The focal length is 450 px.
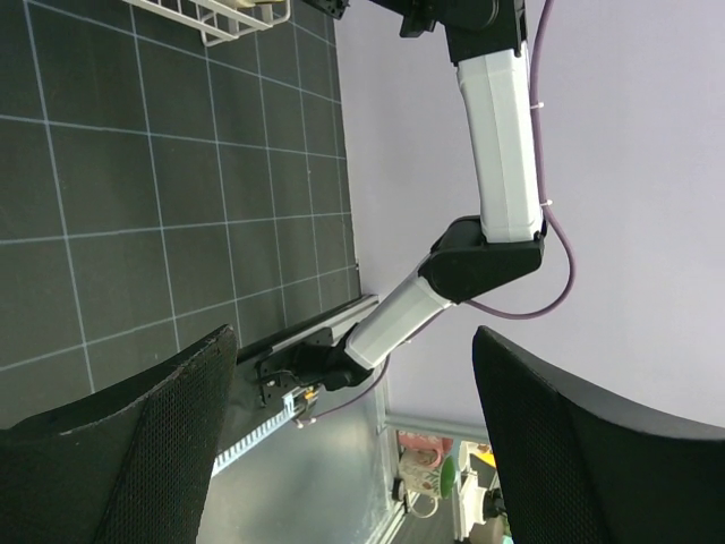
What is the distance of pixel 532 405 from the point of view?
0.298 ft

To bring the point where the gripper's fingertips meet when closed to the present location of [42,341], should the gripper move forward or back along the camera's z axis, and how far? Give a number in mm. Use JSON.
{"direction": "forward", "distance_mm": 261}

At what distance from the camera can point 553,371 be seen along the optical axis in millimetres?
99

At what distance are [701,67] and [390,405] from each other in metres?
0.85

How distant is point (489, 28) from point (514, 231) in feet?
0.61

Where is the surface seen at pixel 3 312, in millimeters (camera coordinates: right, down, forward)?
(-315, 33, 384)

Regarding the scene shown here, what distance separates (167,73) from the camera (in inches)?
20.94

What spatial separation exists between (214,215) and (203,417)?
1.739 feet

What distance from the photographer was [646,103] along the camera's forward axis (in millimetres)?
705

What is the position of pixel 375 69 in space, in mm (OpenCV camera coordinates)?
(24, -417, 902)

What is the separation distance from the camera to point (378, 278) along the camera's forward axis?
99.0 centimetres

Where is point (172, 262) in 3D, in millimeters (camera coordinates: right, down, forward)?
(-231, -15, 537)

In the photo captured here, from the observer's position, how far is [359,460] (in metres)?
0.93

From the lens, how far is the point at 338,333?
86.2 centimetres

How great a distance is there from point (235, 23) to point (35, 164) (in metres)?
0.29

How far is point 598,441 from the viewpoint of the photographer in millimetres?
67

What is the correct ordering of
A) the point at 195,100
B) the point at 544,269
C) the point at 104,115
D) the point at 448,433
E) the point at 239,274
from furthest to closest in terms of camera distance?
the point at 448,433 → the point at 544,269 → the point at 239,274 → the point at 195,100 → the point at 104,115

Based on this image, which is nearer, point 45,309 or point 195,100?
point 45,309

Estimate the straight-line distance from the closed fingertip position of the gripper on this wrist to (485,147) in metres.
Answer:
0.32

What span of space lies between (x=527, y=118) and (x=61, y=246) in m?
0.46

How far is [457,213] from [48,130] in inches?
26.48

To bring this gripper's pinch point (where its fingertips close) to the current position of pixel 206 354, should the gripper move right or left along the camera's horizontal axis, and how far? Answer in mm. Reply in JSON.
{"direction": "left", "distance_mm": 36}

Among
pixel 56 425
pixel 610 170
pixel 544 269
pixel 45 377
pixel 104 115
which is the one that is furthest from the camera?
pixel 544 269

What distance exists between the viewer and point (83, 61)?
0.45m

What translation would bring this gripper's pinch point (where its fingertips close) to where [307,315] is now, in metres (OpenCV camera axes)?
(-0.096, 0.054, 0.636)

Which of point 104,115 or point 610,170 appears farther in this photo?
point 610,170
